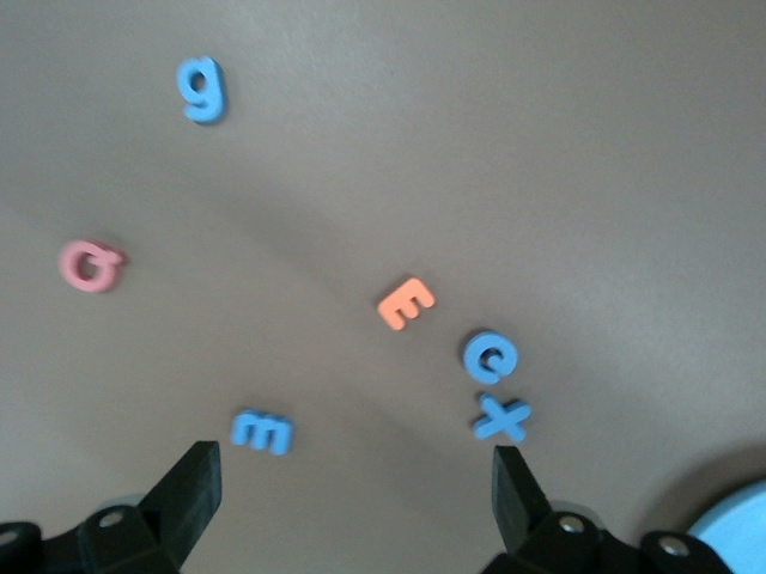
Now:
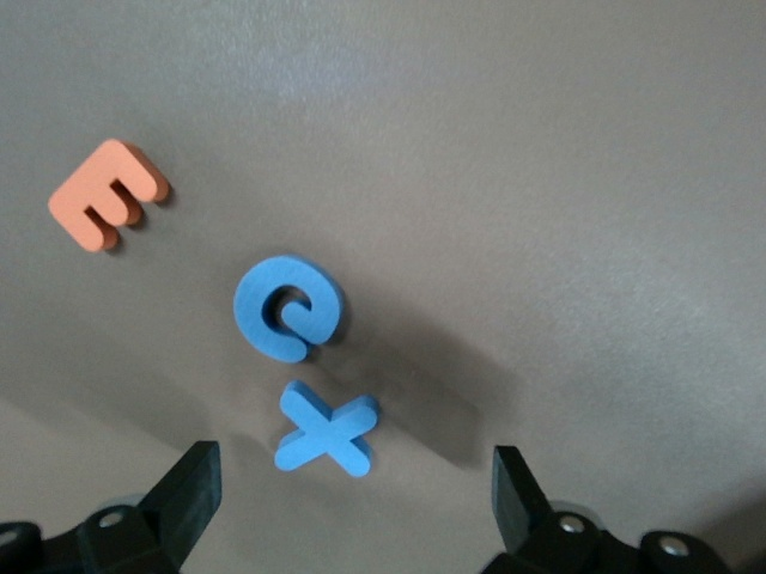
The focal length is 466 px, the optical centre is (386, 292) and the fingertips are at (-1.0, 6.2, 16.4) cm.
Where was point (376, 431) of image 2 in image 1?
[529, 418]
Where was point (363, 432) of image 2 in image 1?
[522, 419]
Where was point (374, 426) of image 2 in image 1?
[528, 416]
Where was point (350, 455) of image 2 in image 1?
[514, 430]
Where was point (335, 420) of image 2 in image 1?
[509, 413]
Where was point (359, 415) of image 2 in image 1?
[522, 410]
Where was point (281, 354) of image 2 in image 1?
[485, 381]
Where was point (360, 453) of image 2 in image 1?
[520, 430]
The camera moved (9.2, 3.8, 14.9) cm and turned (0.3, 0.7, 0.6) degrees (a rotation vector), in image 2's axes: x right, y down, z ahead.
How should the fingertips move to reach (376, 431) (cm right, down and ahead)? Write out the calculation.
Match in image 1: (529, 418)
Lens distortion: small
With the camera's turn undone = (529, 418) rotated by (-0.3, -0.7, -0.6) degrees = (524, 419)
Parallax in x = 524 - 376 = 148 px
Pixels from centre = 524 - 386 = 138 px
Depth = (focal length * move right - pixels from centre * move ahead) / parallax = (466 * 9.2 - 138 * 14.9) / 148 = (4287.2 - 2056.2) / 148 = 2231 / 148 = 15.1 cm
Right of the camera = (x - centre x) * depth / focal length = (376 - 386) * 15.1 / 466 = -0.3 cm
Down from the camera = (y - centre y) * depth / focal length = (431 - 292) * 15.1 / 466 = 4.5 cm
From the fingertips = (right, down, depth) - fingertips = (-0.3, 4.5, 15.1) - (-1.0, 6.2, 16.4) = (0.7, -1.7, -1.3) cm
If I closed now, would that point be between the fingertips? maybe
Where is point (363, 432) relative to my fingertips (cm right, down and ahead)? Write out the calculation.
Match in image 1: (522, 419)
Lens distortion: small
With the camera's turn undone = (522, 419) rotated by (-0.3, -0.7, -0.6) degrees = (517, 420)
Parallax in x = 517 - 363 = 154 px
Pixels from centre = 517 - 386 = 131 px
Depth = (focal length * move right - pixels from centre * move ahead) / parallax = (466 * 9.2 - 131 * 14.9) / 154 = (4287.2 - 1951.9) / 154 = 2335.3 / 154 = 15.2 cm
Right of the camera = (x - centre x) * depth / focal length = (363 - 386) * 15.2 / 466 = -0.8 cm
Down from the camera = (y - centre y) * depth / focal length = (432 - 292) * 15.2 / 466 = 4.6 cm
From the fingertips = (right, down, depth) - fingertips = (-0.8, 4.6, 15.2) - (-1.0, 6.2, 16.4) = (0.2, -1.6, -1.2) cm
If I closed now, would that point be between the fingertips? maybe
